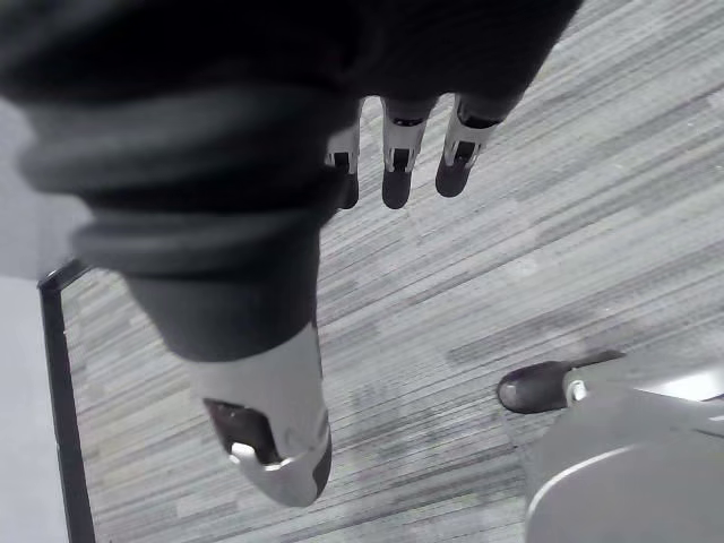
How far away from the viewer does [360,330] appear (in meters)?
0.699

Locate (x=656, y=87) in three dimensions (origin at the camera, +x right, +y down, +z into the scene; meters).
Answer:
(0.524, -0.336, 0.575)

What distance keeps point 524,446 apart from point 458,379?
140mm

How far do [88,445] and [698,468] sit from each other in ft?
3.990

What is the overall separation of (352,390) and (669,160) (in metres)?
0.675

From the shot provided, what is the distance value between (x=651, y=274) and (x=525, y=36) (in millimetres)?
647

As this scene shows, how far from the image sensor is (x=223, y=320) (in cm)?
4.9

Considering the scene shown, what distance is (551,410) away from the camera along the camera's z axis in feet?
1.770

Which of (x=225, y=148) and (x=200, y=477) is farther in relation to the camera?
(x=200, y=477)

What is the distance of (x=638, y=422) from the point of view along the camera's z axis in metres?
0.216

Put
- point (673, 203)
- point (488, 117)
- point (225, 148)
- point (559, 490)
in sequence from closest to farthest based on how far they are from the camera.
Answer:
point (225, 148) → point (488, 117) → point (559, 490) → point (673, 203)

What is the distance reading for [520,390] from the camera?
55.2 cm

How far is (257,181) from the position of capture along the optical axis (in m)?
0.043

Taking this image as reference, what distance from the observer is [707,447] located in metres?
0.177

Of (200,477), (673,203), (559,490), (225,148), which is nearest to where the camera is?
(225,148)

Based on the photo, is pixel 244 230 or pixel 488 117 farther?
pixel 488 117

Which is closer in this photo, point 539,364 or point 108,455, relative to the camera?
point 539,364

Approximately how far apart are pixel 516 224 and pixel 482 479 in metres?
0.443

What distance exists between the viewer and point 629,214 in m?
0.557

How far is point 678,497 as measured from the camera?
0.171 m

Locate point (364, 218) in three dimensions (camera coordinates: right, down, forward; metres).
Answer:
(0.029, -0.142, 0.749)

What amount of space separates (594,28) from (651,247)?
0.432 m

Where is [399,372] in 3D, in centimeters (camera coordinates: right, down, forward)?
(9.2, 17.0, 65.2)
